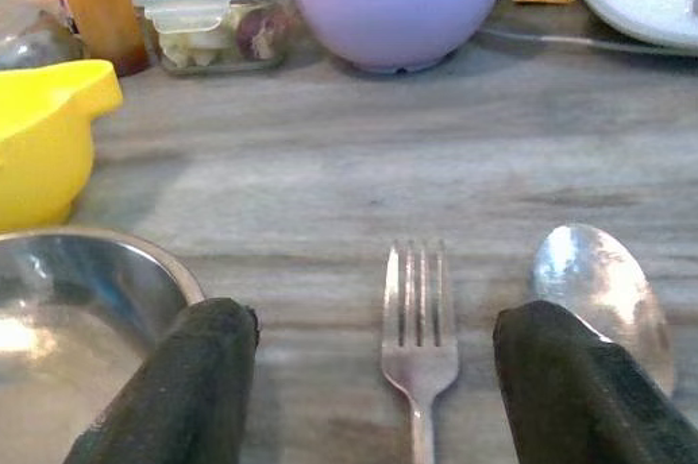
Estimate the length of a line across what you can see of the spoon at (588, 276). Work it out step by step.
Real span ≈ 4.8 cm
Opposite edges: (542, 241), (669, 338)
Apparent span = sqrt((669 - 542)^2 + (338 - 241)^2) = 160 px
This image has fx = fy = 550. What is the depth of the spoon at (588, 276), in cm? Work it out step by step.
Distance = focal length * real span / apparent span = 550 * 4.8 / 160 = 16.5 cm
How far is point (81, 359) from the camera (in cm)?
17.5
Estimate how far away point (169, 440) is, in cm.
6.2
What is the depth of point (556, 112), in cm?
28.8
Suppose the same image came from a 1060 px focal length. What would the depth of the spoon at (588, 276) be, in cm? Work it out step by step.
Distance = focal length * real span / apparent span = 1060 * 4.8 / 160 = 31.8 cm
